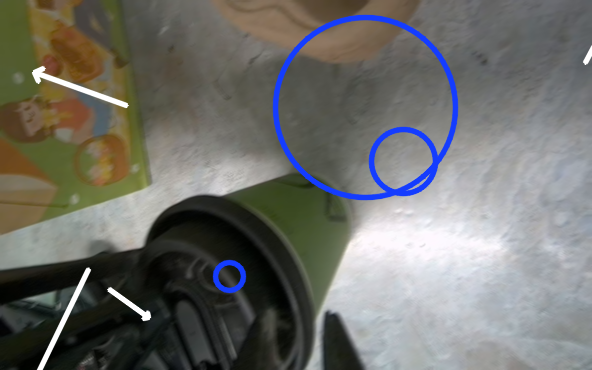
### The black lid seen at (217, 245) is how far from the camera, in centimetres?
12.2

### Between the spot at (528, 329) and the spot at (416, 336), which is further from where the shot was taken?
spot at (416, 336)

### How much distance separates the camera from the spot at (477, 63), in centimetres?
16.9

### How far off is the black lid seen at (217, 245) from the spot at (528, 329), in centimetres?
18.9

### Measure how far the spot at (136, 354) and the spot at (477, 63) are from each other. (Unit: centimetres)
21.0

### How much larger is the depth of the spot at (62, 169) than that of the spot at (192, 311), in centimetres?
10.8

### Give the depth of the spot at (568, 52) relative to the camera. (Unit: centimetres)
15.2

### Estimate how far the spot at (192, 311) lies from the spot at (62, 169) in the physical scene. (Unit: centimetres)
18.5

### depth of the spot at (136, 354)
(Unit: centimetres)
12.9

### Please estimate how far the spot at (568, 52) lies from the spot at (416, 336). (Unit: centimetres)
18.2

